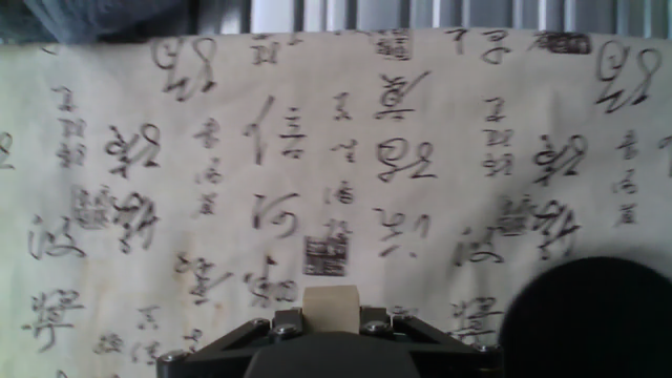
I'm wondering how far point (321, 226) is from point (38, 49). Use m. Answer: The distance is about 0.23 m.
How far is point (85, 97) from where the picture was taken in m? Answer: I'd estimate 0.34 m.
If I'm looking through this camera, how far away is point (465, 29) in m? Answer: Close to 0.33 m.
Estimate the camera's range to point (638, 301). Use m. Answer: It's about 0.32 m away.
